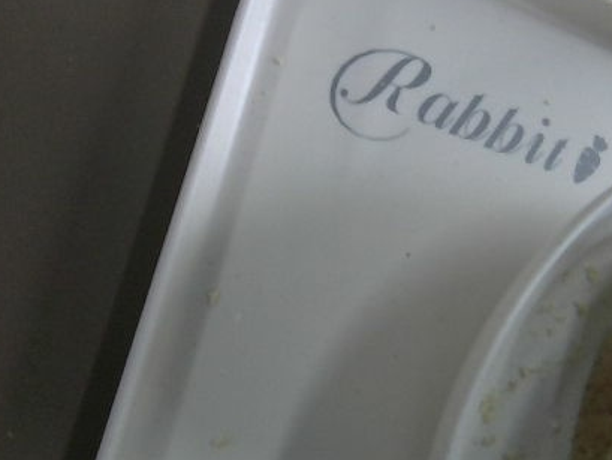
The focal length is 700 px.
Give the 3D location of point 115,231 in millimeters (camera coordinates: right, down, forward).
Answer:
(-45, 0, 171)

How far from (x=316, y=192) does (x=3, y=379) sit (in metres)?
0.085

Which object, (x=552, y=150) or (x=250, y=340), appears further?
(x=552, y=150)

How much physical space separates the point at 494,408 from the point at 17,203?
121 mm

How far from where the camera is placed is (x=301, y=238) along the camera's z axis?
0.181m

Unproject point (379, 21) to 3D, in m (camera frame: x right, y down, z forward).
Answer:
(0.020, -0.058, 0.193)

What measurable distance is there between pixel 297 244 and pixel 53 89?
2.72 inches

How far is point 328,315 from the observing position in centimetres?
18.1

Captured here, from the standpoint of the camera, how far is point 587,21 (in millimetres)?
208

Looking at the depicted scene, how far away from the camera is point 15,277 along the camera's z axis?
16.5 cm

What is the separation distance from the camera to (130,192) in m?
0.172

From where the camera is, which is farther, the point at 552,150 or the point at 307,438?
the point at 552,150

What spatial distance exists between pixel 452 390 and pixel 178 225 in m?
0.081

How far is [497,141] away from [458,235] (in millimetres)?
31

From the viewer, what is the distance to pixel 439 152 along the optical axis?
0.637 feet

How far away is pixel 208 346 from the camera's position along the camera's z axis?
0.567 ft

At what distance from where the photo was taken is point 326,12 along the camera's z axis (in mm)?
189

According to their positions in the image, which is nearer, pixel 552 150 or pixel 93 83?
pixel 93 83

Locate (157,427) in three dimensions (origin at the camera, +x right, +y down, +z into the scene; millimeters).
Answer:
(-35, 46, 167)

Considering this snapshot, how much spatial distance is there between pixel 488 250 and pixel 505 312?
0.107 ft

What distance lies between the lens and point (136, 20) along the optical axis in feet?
0.578
